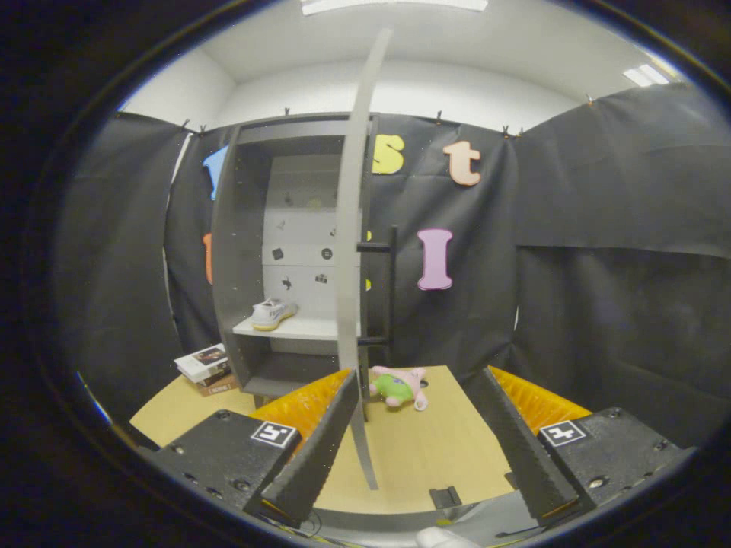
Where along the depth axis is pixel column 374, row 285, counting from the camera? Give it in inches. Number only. 27
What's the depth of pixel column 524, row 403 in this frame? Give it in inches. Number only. 3
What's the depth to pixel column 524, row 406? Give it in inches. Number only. 3
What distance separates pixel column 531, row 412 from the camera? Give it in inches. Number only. 3
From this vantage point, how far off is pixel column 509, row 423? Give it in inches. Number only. 3
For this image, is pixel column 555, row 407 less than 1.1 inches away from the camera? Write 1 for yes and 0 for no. 0
